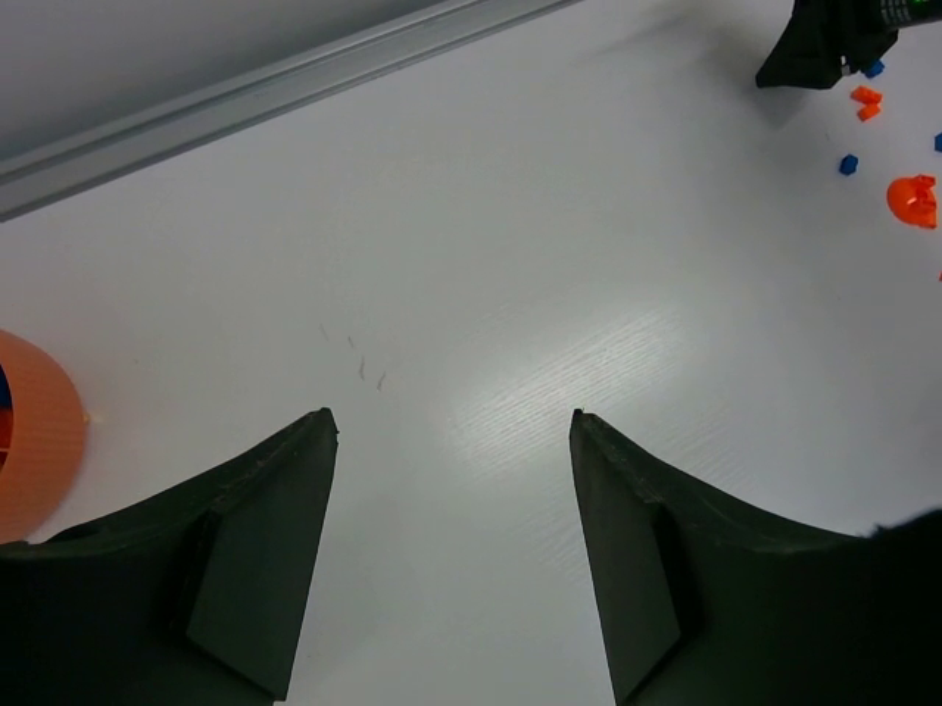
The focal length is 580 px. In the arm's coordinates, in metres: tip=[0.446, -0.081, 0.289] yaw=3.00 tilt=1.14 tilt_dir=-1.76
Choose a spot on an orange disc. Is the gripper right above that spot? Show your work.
Orange disc: pixel (44, 425)
Where the gripper would land: (423, 481)
Offset right in the picture: about -0.219 m
Offset up in the picture: about 0.028 m
Picture right, in the arm's axes = (cos(yaw), sin(yaw)) = (cos(3.00), sin(3.00)) = (-0.990, 0.141)
Picture up, in the arm's axes = (-sin(yaw), cos(yaw)) = (-0.141, -0.990)
Move = offset right * picture right + offset up * picture up = -0.219 * (-0.990, 0.141) + 0.028 * (-0.141, -0.990) = (0.213, -0.059) m
Goal = tip + move = (0.446, -0.081) + (0.213, -0.059) = (0.659, -0.140) m
Length of the move = sqrt(0.213^2 + (-0.059)^2) = 0.221 m
Lined up (within 0.02 m)? 0.221 >= 0.02, so no
